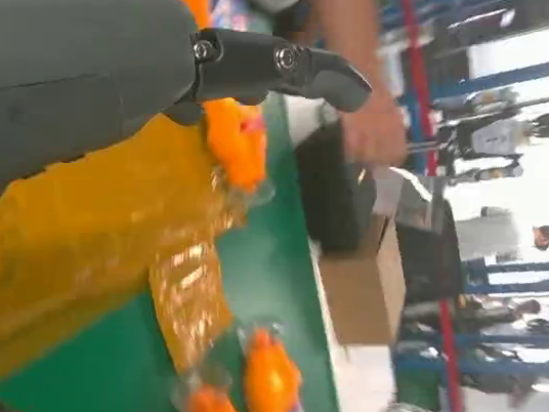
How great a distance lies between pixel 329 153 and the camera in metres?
0.819

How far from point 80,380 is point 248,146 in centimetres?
30.7

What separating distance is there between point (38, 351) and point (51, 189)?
4.81 inches

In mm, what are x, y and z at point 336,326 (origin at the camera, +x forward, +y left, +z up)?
(919, -130, -254)

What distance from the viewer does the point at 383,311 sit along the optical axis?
0.871 metres

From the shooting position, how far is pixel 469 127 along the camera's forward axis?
9.916ft

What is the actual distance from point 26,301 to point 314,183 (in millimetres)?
590

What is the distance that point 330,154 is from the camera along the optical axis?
0.818m

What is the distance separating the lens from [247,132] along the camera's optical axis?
527 millimetres

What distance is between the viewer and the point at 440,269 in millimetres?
1781

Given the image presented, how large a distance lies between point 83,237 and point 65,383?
11.6cm

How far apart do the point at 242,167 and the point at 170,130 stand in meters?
0.096

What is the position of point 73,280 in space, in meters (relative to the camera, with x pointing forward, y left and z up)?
(0.350, 0.162, -0.060)

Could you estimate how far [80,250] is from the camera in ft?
1.180

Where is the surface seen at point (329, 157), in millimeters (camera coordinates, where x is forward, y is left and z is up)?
(818, -101, 90)

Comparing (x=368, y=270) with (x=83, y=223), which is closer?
(x=83, y=223)

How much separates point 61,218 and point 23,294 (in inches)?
2.60

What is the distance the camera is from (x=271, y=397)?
1.749 ft

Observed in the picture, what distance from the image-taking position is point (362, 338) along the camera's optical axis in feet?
2.981
